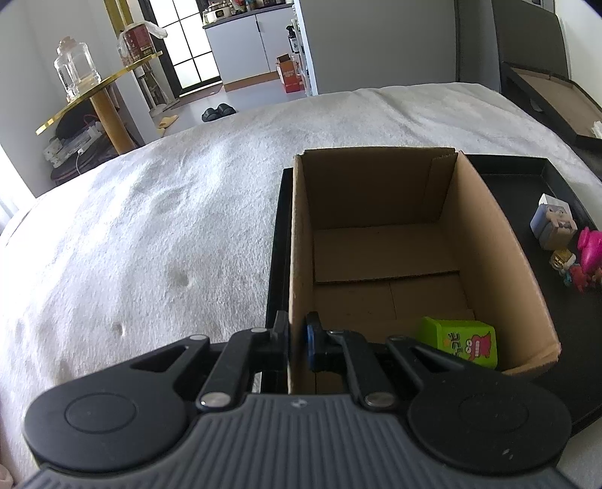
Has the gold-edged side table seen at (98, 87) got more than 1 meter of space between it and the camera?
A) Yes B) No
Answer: B) No
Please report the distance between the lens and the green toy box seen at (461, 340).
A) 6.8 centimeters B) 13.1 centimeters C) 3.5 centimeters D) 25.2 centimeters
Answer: B) 13.1 centimeters
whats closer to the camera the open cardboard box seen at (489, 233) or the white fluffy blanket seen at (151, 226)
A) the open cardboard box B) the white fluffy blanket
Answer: A) the open cardboard box
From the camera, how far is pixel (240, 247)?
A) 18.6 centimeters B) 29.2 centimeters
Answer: B) 29.2 centimeters
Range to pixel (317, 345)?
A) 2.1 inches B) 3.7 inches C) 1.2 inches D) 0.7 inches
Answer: B) 3.7 inches
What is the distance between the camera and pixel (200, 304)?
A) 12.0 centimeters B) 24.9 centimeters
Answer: B) 24.9 centimeters
